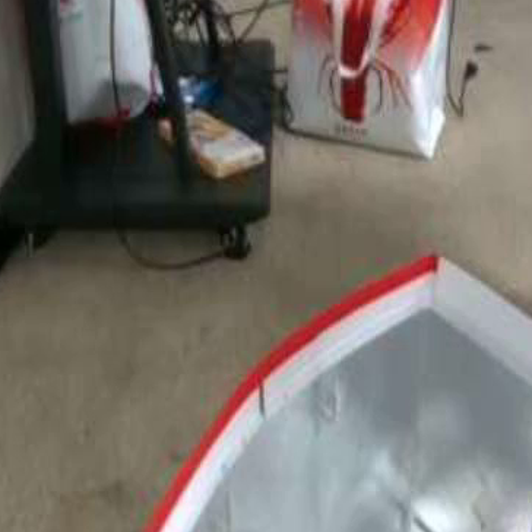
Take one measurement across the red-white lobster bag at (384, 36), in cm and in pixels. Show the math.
Actual size: about 27.5 cm
Edge pixels: (292, 31), (447, 41)
Apparent size = sqrt((447 - 292)^2 + (41 - 31)^2) = 155 px
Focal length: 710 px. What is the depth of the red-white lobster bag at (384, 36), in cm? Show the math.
Distance = focal length * actual size / apparent size = 710 * 27.5 / 155 = 126.0 cm
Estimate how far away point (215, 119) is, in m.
1.206
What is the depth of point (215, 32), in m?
1.438
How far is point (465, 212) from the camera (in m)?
1.134
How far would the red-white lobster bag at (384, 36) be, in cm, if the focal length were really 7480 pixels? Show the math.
Distance = focal length * actual size / apparent size = 7480 * 27.5 / 155 = 1327.1 cm
